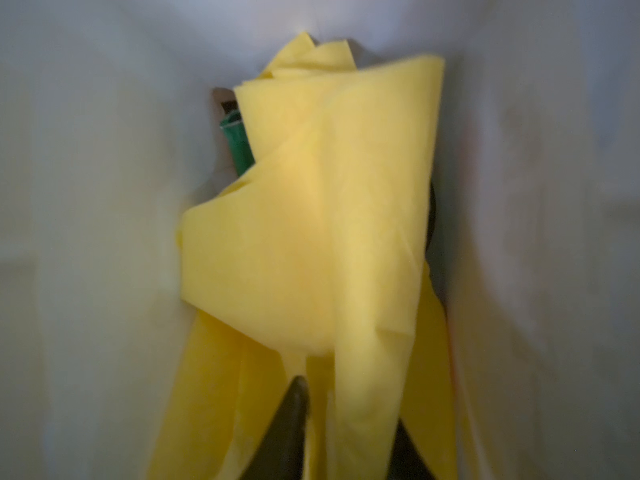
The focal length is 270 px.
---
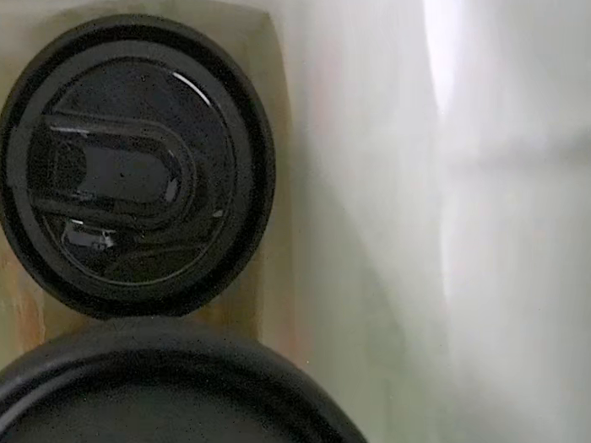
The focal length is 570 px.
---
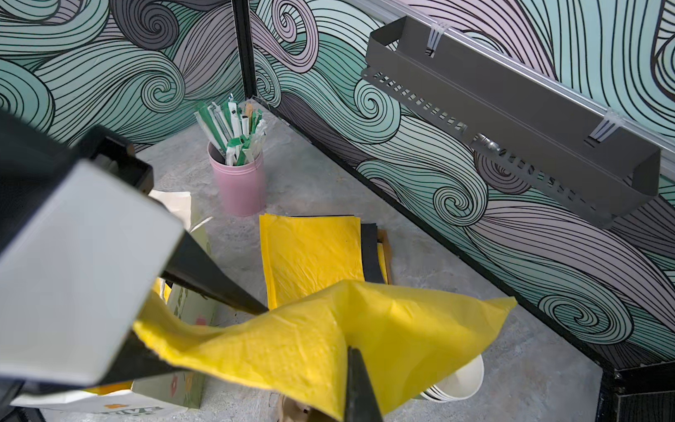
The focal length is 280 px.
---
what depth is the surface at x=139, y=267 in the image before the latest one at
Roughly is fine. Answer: Roughly 16 cm from the viewpoint.
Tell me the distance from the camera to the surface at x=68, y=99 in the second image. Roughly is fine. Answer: The depth is 15 cm.
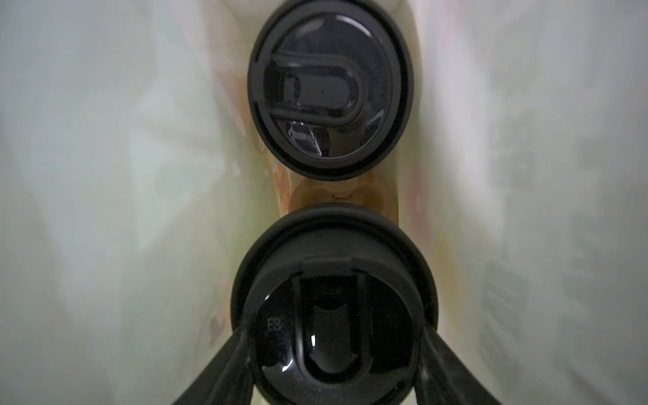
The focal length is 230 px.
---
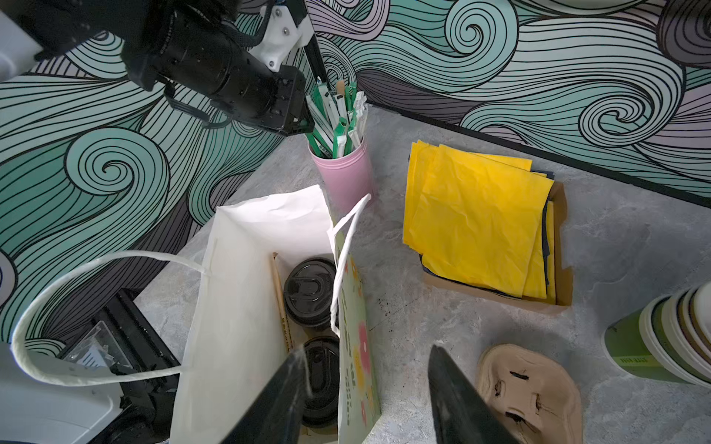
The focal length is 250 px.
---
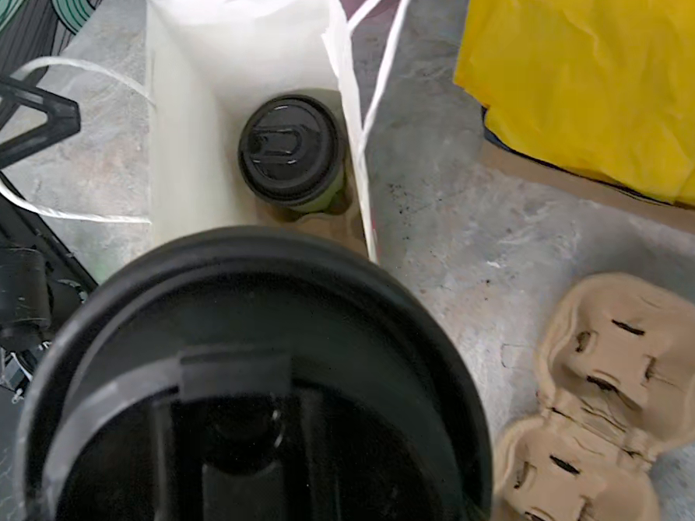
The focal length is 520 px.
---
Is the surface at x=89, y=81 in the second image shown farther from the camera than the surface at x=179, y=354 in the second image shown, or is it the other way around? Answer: Probably the surface at x=89, y=81 in the second image shown.
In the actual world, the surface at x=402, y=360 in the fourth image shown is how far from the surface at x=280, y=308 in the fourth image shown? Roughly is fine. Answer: The distance is about 4 cm.
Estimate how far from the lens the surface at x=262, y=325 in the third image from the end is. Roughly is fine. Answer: I'd say 8 cm.
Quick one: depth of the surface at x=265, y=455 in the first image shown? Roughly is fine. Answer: About 7 cm from the camera.
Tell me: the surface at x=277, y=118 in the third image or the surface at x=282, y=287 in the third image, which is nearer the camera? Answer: Going with the surface at x=282, y=287 in the third image.
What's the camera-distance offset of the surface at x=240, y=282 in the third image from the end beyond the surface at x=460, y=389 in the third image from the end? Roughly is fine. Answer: By about 3 cm.
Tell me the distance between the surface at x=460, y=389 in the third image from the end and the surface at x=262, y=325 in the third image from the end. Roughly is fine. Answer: Straight line: 6 cm.
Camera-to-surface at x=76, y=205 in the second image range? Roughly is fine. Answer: It's 15 cm away.
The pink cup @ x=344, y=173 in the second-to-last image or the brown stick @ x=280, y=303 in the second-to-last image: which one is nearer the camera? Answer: The brown stick is closest.
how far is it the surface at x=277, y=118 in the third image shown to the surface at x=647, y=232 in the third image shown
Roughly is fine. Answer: Roughly 86 cm.
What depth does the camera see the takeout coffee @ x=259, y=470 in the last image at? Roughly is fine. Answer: Maybe 8 cm.
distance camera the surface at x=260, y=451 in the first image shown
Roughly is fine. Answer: It's about 7 cm away.
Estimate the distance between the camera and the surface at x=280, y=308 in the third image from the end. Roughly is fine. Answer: It's 8 cm away.
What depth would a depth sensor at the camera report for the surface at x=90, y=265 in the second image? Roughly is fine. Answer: It's roughly 16 cm from the lens.
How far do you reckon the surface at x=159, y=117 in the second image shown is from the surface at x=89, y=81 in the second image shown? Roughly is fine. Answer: roughly 2 cm
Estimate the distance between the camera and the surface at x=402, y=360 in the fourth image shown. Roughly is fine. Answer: The surface at x=402, y=360 in the fourth image shown sits about 7 cm away.
